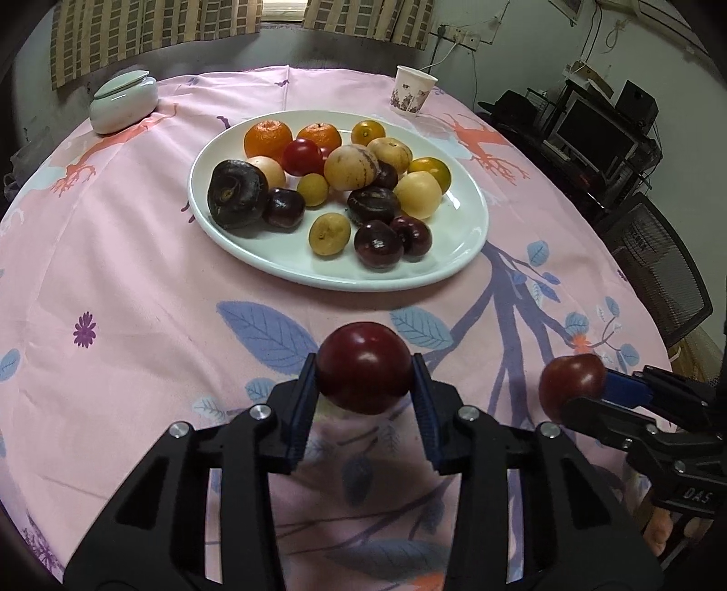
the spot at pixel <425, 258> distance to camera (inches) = 8.0
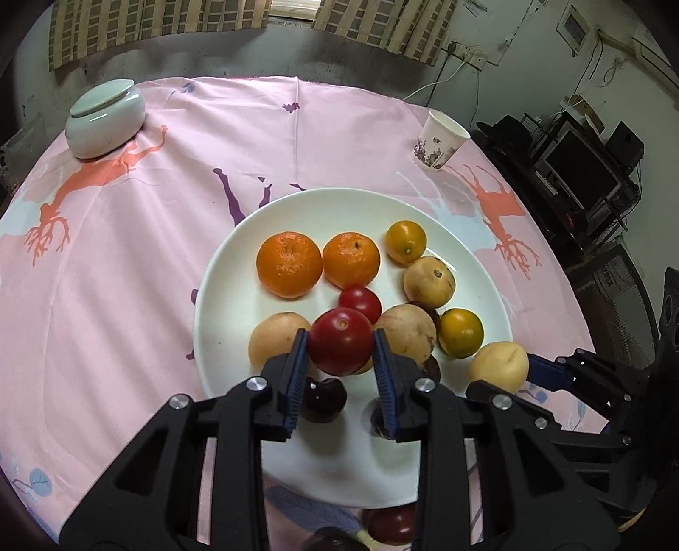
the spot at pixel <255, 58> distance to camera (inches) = 26.9
